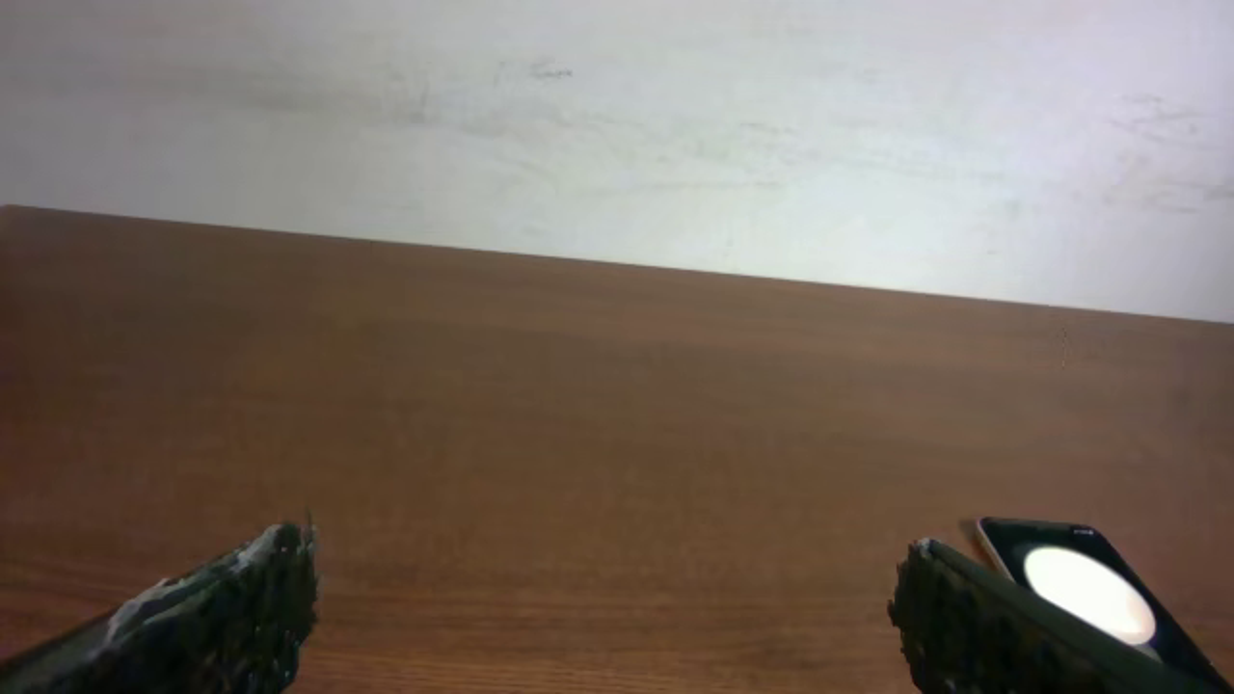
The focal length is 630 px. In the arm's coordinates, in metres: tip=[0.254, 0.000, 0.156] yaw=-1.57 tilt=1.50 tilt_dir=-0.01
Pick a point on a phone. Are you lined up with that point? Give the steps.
Phone: pixel (1055, 558)
Spot straight below the gripper: below the picture
Gap right in the picture ≈ 0.254 m
Gap up in the picture ≈ 0.168 m
Picture right, in the arm's axes = (cos(yaw), sin(yaw)) = (cos(-1.57), sin(-1.57)) = (0.001, -1.000)
Picture up, in the arm's axes = (-sin(yaw), cos(yaw)) = (1.000, 0.001)
Move = gap right * picture right + gap up * picture up = 0.254 * (0.001, -1.000) + 0.168 * (1.000, 0.001) = (0.168, -0.254) m
Target = tip + move = (0.254, 0.000) + (0.168, -0.254) = (0.422, -0.254) m
Length of the move = sqrt(0.168^2 + (-0.254)^2) = 0.305 m
Lined up (within 0.02 m)? 0.305 >= 0.02, so no
